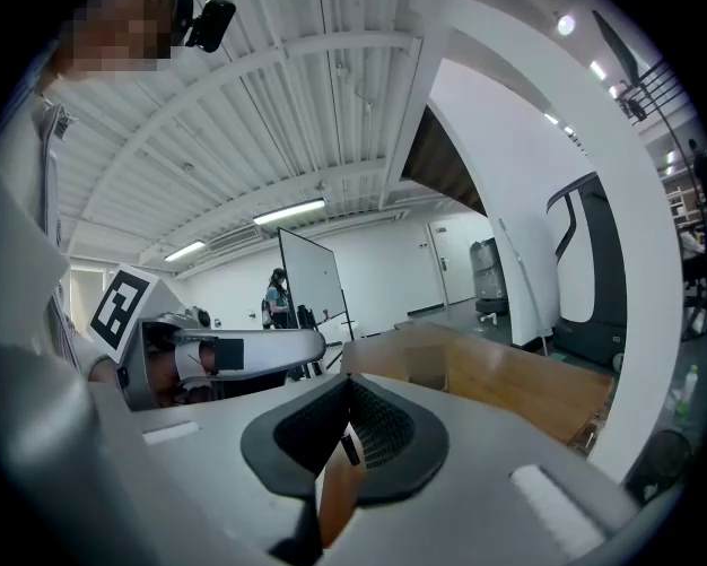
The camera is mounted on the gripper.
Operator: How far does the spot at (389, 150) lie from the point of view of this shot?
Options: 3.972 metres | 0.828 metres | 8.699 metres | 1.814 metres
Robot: 1.814 metres
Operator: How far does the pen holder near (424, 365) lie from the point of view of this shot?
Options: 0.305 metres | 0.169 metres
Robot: 0.305 metres
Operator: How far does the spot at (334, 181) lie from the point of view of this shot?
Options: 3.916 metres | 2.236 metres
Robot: 2.236 metres
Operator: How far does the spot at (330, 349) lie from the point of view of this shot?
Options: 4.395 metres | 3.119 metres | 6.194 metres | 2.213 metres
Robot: 3.119 metres
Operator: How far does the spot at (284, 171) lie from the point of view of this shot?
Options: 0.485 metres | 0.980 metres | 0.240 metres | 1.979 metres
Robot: 1.979 metres
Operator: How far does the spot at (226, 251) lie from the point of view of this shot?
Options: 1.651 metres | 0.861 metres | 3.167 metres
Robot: 3.167 metres
